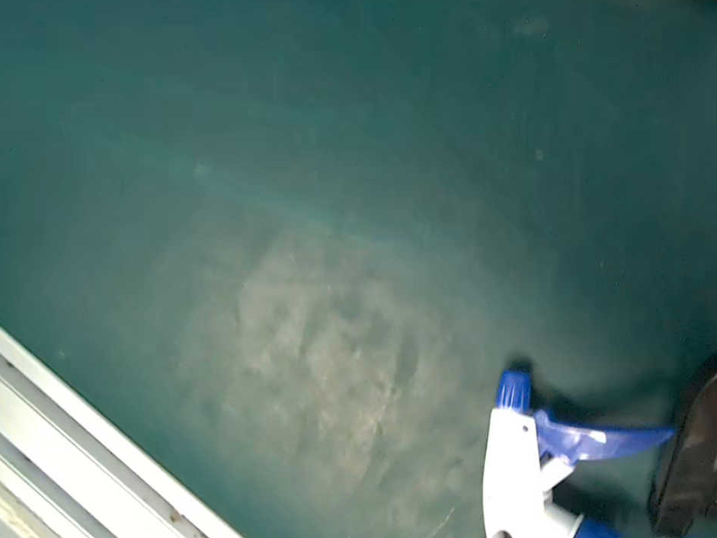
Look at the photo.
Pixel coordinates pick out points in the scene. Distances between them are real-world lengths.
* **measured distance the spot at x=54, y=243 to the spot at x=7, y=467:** 4.3 inches
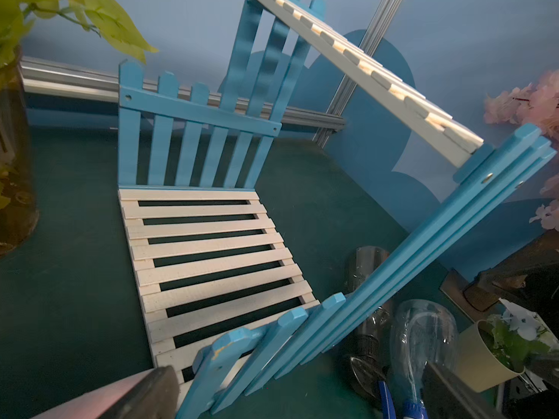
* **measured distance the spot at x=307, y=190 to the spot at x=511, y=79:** 18.5 inches
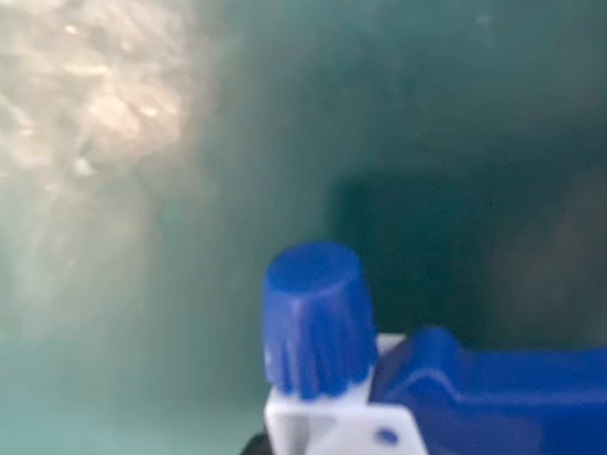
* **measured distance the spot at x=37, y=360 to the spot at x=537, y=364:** 3.1 inches
